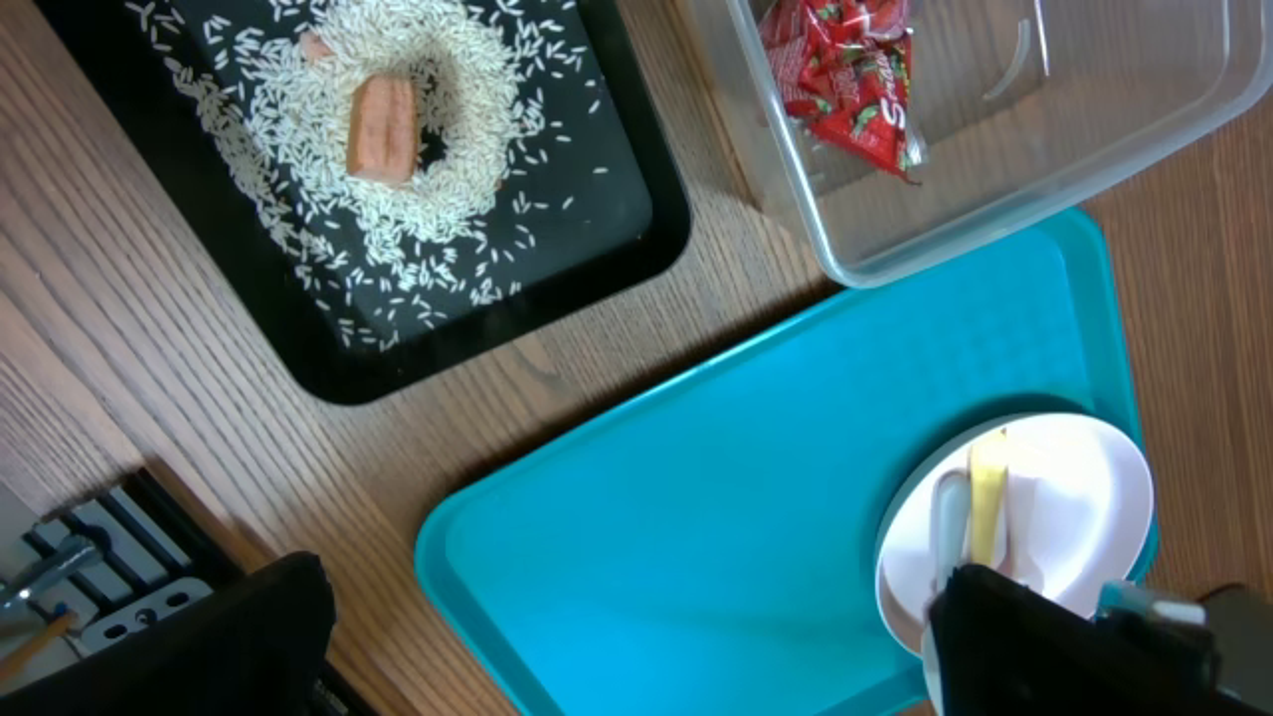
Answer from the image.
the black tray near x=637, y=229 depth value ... 31 cm.
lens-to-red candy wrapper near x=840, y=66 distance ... 25 cm.
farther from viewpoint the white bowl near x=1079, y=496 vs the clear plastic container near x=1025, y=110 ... The white bowl.
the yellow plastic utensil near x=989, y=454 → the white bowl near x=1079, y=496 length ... 8 cm.
